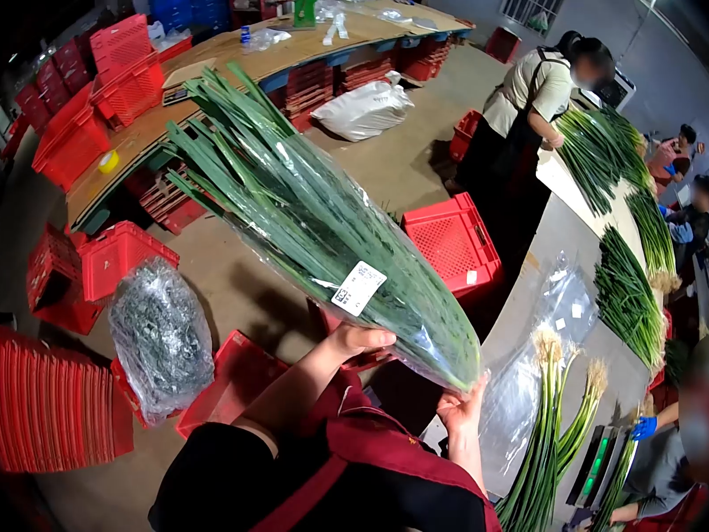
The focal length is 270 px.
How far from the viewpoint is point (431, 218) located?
1143mm

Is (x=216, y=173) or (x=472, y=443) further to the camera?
(x=472, y=443)

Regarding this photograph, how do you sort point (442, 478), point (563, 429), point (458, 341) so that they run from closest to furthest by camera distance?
point (442, 478) → point (458, 341) → point (563, 429)

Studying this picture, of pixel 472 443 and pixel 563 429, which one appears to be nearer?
pixel 472 443

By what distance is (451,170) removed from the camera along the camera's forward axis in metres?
1.969

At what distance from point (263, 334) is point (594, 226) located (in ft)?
6.142

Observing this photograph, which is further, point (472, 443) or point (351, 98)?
point (351, 98)

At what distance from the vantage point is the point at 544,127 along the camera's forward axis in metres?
0.908

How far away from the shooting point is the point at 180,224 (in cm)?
156.4

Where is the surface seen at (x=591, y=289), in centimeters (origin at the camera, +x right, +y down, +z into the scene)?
(98.4, 10.0, 80.9)

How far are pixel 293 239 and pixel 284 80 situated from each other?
4.637 ft

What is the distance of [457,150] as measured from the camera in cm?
201.5

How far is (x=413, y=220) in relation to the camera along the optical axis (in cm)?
114.0

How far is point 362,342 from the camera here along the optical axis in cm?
28.2

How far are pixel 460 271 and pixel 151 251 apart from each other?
153.8 centimetres

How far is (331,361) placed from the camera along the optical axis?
338 millimetres

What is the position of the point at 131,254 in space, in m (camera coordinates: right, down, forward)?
(-1.064, -0.055, 0.975)

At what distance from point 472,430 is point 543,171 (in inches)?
47.49

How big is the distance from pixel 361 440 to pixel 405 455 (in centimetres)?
5.0

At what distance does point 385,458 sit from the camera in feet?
0.713

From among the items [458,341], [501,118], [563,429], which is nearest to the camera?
[458,341]

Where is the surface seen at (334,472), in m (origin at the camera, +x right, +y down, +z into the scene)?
(-0.020, 0.185, 0.192)

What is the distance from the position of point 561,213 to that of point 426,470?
1184mm
